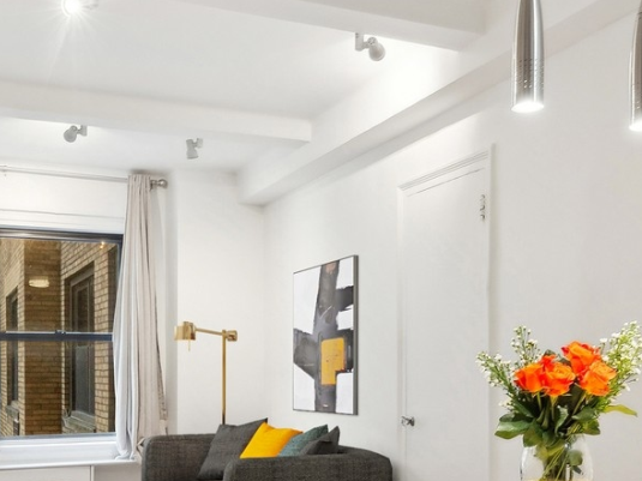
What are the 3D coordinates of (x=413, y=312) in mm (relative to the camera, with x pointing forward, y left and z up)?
(4475, -477, -386)

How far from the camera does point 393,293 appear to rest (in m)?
4.67

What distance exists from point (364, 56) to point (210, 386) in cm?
298

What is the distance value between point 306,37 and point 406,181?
93 centimetres

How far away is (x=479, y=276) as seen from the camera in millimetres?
3967

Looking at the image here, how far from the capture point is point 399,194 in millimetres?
4731

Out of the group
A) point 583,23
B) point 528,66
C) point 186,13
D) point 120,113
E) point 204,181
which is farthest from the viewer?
point 204,181

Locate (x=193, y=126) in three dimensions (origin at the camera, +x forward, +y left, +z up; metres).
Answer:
(5.20, 0.74, 0.64)

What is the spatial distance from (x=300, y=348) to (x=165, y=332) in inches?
50.9

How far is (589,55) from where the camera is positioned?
3376mm

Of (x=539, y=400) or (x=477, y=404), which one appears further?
(x=477, y=404)

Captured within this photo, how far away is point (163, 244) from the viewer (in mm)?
6654

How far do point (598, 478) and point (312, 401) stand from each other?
8.57 feet

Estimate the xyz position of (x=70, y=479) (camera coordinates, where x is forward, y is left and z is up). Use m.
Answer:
(5.92, 1.78, -1.69)

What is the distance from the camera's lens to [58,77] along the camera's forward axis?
4738 mm

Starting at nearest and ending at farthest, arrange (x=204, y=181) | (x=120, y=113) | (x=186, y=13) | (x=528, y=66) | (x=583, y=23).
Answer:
(x=528, y=66) → (x=583, y=23) → (x=186, y=13) → (x=120, y=113) → (x=204, y=181)

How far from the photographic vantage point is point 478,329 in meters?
3.94

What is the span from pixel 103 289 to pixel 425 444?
11.3ft

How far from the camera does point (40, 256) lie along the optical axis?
6.68 m

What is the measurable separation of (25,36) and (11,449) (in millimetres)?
3371

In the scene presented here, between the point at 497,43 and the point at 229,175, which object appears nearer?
the point at 497,43

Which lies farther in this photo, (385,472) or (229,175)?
(229,175)

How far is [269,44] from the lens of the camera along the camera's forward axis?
4.29 metres
